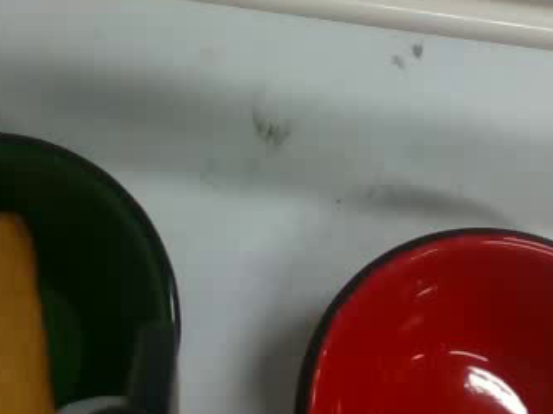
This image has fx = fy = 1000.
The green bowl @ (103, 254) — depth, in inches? 16.2 inches
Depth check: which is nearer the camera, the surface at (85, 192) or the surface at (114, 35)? the surface at (85, 192)
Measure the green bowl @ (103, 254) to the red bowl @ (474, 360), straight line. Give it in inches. 6.7 inches
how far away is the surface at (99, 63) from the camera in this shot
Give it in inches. 18.7 inches
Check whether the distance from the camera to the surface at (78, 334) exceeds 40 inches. no
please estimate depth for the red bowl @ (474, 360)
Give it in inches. 17.6 inches
